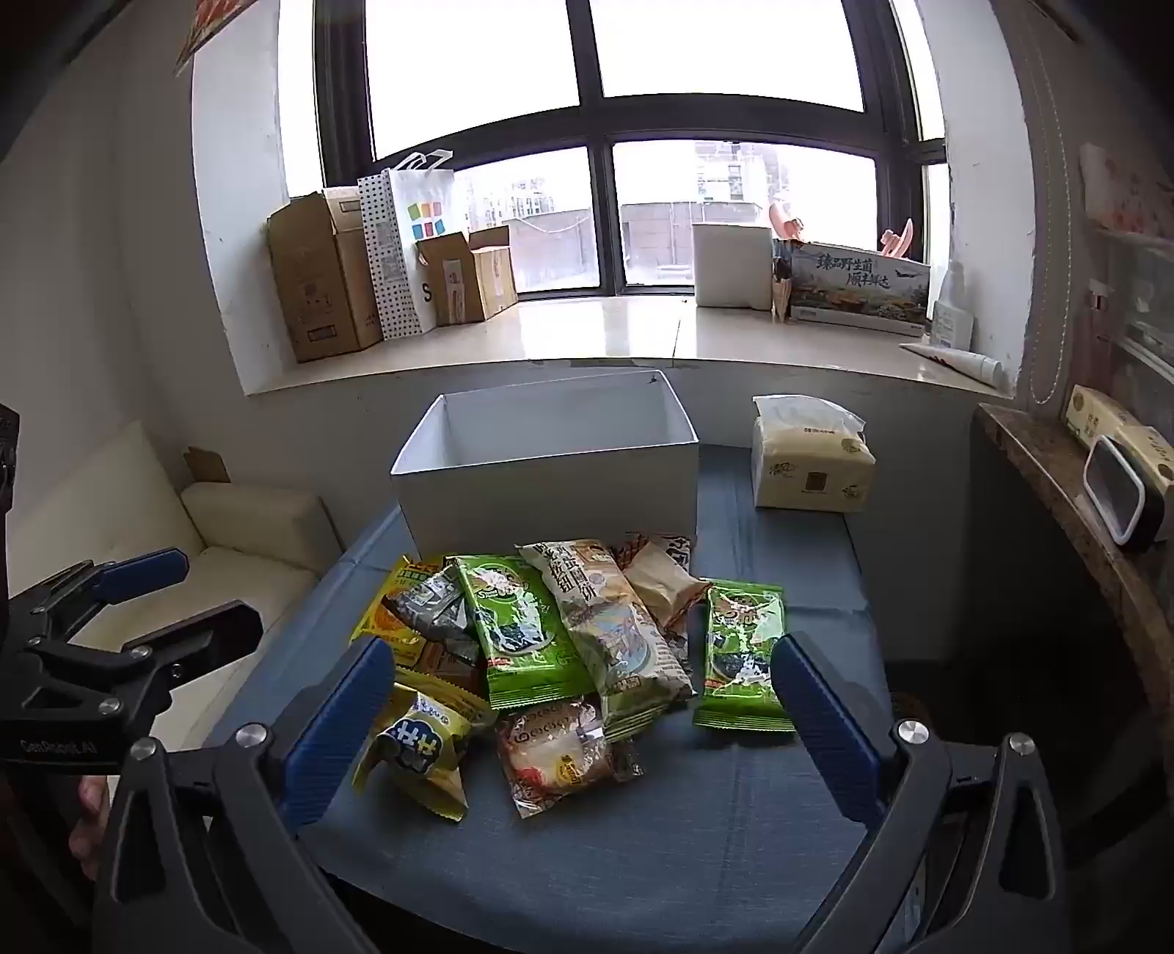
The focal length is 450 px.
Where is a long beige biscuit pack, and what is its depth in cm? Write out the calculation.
Position in the image: (608, 624)
Endpoints: (573, 644), (647, 611)
Span in pixels = sqrt((647 - 573)^2 + (644 - 611)^2) = 81 px
Physical span: about 5.7 cm
Depth = focal length * physical span / span in pixels = 450 * 5.7 / 81 = 31.7 cm
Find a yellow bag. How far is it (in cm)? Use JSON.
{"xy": [414, 748], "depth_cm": 24.4}
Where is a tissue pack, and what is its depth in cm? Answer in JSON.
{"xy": [811, 461], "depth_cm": 44.4}
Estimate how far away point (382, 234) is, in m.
0.782
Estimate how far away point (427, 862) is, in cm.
22.0
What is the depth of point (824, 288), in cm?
69.0
